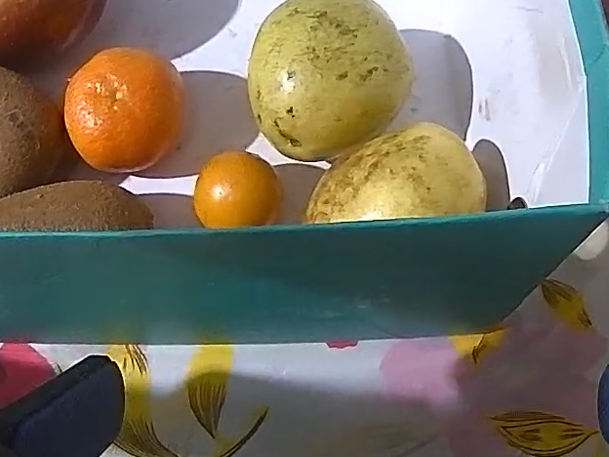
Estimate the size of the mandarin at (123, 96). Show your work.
True size ≈ 4.4 cm
Edges: (123, 48), (123, 172)
Size in pixels = 172 - 48 = 124 px
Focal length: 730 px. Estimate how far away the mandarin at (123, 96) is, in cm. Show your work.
Depth = focal length × true size / size in pixels = 730 × 4.4 / 124 = 25.9 cm
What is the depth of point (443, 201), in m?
0.212
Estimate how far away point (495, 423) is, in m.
0.242
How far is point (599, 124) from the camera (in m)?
0.177
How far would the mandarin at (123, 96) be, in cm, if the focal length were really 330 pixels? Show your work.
Depth = focal length × true size / size in pixels = 330 × 4.4 / 124 = 11.7 cm
